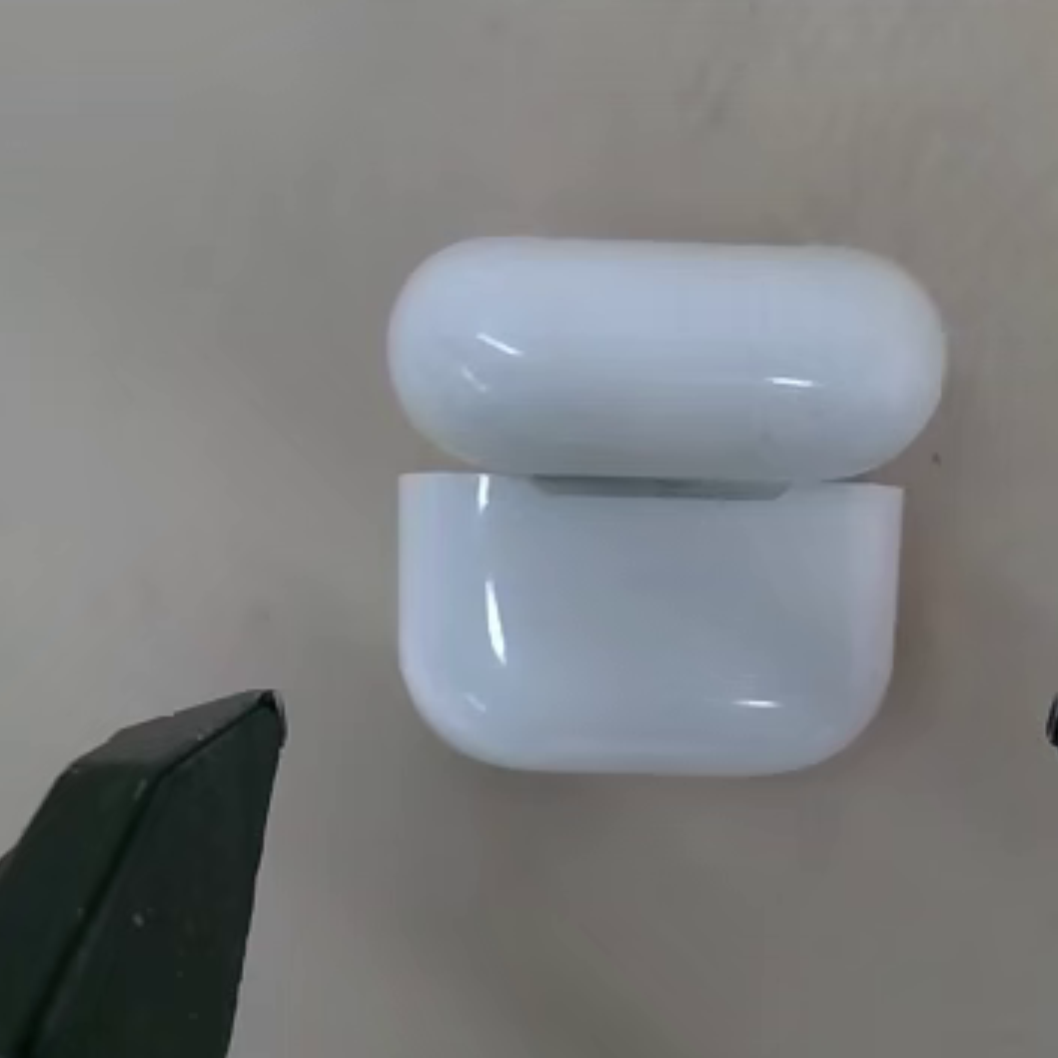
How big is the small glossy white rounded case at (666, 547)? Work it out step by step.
Real size: about 5.0 cm
Endpoints: (666, 244), (666, 771)
Apparent size = 771 - 244 = 527 px
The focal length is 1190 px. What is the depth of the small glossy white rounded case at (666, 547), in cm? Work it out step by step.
Distance from the camera = focal length * real size / apparent size = 1190 * 5.0 / 527 = 11.3 cm
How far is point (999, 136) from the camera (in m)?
0.127
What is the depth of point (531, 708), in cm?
11.8
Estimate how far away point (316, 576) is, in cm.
13.0
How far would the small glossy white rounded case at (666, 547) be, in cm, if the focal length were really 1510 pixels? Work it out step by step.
Distance from the camera = focal length * real size / apparent size = 1510 * 5.0 / 527 = 14.3 cm
